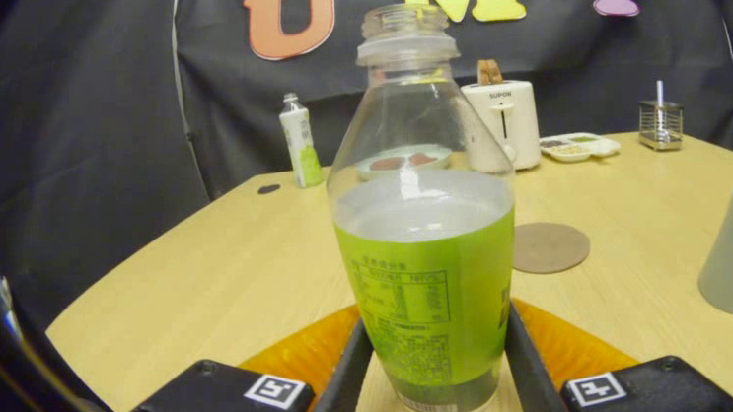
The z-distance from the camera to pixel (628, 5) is 0.45 m.
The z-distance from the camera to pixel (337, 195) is 0.10 m.
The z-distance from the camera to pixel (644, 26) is 0.46 m.
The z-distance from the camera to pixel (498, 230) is 0.09 m.
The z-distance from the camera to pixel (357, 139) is 0.10 m.
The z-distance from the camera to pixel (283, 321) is 0.26 m.
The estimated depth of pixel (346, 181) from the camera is 0.10 m.
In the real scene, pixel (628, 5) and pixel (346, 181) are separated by 0.98 m, point to point.
